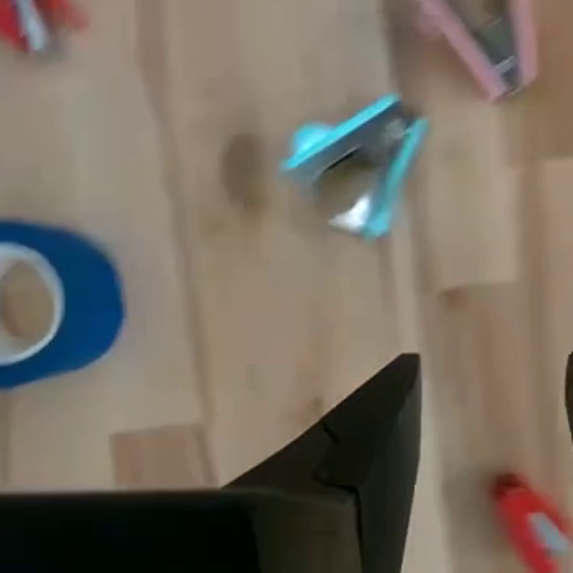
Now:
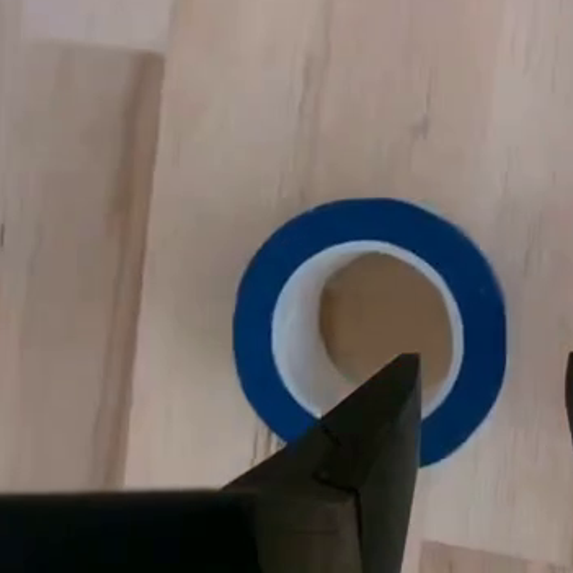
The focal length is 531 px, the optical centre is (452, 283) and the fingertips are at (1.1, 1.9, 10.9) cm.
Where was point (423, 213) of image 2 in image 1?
[39, 223]
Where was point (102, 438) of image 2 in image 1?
out of view
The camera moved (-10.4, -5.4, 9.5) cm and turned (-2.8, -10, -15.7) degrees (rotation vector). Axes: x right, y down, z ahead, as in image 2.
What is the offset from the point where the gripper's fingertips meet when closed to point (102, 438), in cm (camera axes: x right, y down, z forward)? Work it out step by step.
Match in image 1: out of view, so can't triangulate
Estimated depth: about 15.1 cm
Right of the camera: about -10.1 cm
Down from the camera: about 4.5 cm
From the fingertips = (right, down, depth) - fingertips = (-10.1, 4.5, 15.1) - (1.1, 1.9, 10.9) = (-11.2, 2.6, 4.2) cm
Between the fingers? no
